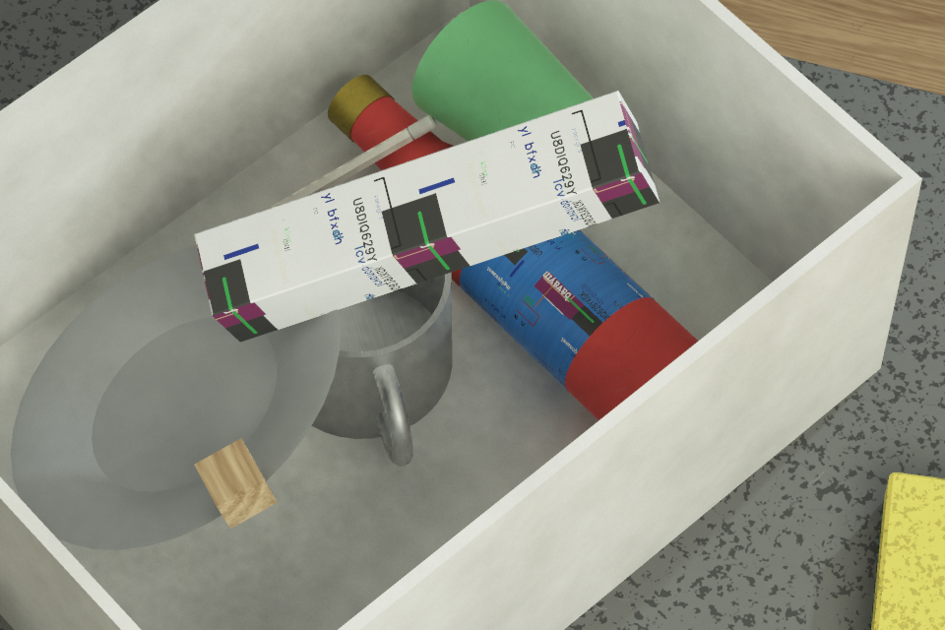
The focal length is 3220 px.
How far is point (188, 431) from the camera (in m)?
1.466
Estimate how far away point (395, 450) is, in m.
1.485
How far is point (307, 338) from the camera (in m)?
1.458
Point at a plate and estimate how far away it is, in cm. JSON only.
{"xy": [158, 408], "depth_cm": 148.4}
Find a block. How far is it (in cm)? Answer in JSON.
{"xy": [235, 483], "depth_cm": 138.7}
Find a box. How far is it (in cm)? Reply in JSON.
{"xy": [426, 218], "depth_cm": 141.8}
